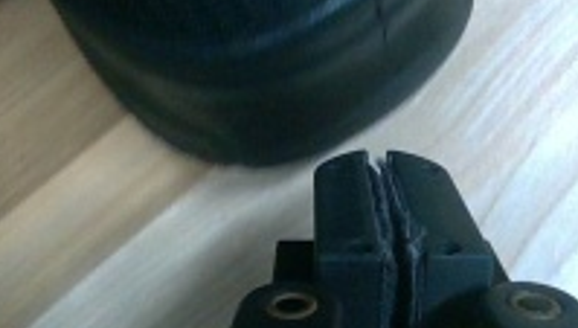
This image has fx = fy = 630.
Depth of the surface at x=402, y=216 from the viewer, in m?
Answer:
~0.086 m
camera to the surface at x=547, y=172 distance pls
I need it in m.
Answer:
~0.144 m
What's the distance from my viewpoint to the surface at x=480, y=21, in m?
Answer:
~0.159 m
